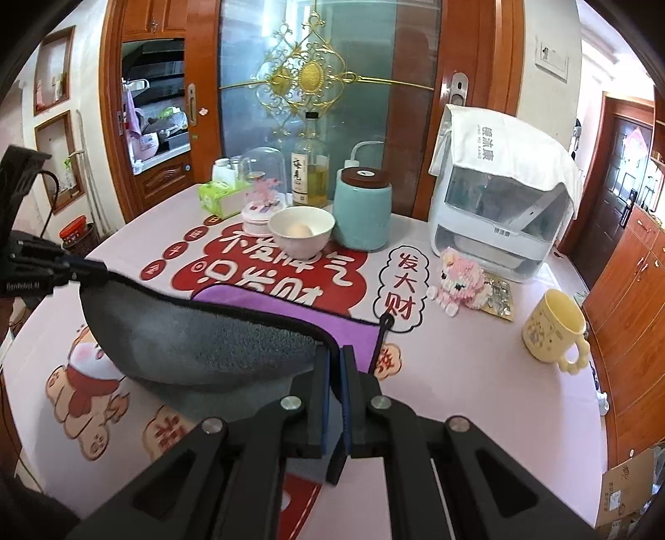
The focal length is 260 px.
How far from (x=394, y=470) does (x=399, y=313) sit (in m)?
0.320

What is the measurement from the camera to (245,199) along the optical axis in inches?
22.04

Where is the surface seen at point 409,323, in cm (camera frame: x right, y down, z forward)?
(10.7, 5.3, 34.6)

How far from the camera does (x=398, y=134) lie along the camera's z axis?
1.664 ft

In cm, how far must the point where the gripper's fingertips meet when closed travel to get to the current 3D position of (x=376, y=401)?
5.3

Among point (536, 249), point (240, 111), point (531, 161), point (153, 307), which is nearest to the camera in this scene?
point (153, 307)

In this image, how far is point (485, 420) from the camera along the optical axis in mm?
233

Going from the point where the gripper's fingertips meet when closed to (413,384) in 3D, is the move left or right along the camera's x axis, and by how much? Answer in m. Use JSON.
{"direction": "right", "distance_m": 0.094}

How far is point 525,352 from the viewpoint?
11.91 inches

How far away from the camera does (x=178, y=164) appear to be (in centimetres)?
130.5

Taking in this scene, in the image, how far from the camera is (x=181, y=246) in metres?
0.464

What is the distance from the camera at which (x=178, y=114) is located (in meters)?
1.213

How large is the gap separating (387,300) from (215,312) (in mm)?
280

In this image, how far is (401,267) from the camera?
0.442m

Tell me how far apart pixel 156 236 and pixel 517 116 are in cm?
87.1

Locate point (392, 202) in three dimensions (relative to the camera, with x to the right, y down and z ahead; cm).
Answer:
(15.2, -21.2, 61.3)

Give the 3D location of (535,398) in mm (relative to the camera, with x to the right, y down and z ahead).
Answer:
(281, 157, 244)

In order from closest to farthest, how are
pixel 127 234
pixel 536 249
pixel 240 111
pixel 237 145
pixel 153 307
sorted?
pixel 153 307
pixel 536 249
pixel 127 234
pixel 240 111
pixel 237 145

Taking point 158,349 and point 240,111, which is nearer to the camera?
point 158,349

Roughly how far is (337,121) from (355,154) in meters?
0.123

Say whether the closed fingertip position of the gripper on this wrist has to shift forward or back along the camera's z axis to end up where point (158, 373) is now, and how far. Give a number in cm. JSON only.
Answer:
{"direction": "forward", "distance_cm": 4.1}

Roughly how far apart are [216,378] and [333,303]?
0.234 m

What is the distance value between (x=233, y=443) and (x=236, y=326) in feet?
0.284

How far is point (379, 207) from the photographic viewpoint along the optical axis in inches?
16.17

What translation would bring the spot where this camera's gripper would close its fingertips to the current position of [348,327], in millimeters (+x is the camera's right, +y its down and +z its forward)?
(19, 19, 200)

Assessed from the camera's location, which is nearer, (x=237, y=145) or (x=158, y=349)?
(x=158, y=349)

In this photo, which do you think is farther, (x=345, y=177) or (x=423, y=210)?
(x=423, y=210)
